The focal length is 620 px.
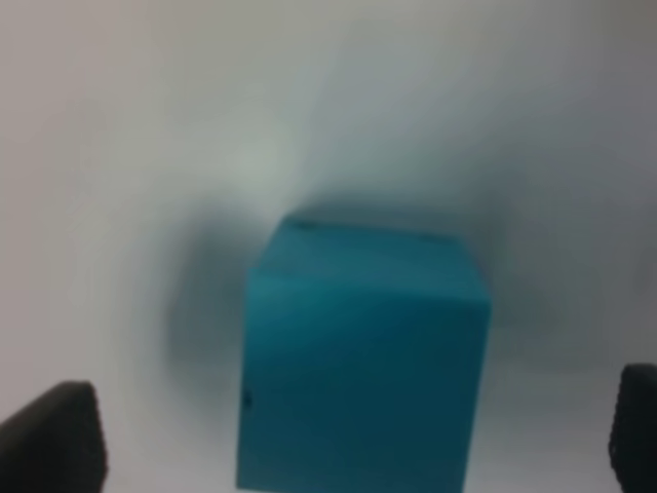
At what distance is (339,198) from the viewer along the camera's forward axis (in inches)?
5.23

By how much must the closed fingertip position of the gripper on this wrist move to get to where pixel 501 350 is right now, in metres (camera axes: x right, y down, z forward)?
(0.035, -0.007, 0.018)

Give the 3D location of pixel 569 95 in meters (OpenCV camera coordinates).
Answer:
(0.047, -0.030, 0.126)

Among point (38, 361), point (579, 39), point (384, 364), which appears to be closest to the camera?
point (384, 364)

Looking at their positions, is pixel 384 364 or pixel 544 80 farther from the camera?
pixel 544 80

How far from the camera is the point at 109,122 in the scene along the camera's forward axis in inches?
5.19

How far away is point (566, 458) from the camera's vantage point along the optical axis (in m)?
0.144

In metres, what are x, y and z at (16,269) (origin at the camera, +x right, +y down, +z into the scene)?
(-0.070, 0.005, 0.140)

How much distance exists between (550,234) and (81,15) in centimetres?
10.6

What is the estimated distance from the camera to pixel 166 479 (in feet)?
0.493

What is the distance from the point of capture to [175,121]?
131 mm

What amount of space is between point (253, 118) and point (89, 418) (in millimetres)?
66

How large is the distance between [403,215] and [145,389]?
0.072 meters

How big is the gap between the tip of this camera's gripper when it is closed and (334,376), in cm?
2.0

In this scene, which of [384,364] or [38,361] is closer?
[384,364]

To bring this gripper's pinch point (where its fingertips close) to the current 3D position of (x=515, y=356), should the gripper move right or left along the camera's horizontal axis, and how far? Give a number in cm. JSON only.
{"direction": "right", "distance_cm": 3.8}

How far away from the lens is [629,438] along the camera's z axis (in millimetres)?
114

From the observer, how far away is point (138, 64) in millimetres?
129

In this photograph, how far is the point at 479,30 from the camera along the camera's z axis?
0.124 metres

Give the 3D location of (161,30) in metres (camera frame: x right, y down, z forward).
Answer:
(-0.034, -0.044, 0.127)

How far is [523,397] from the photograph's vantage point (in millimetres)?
141

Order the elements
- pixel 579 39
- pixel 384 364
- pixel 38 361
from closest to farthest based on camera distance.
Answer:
1. pixel 384 364
2. pixel 579 39
3. pixel 38 361

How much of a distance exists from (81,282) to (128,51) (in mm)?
51

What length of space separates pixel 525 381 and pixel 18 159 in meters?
0.120

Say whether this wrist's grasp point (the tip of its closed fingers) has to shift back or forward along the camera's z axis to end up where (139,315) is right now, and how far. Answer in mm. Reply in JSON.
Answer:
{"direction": "forward", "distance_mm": 21}

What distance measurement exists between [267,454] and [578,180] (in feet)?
0.268
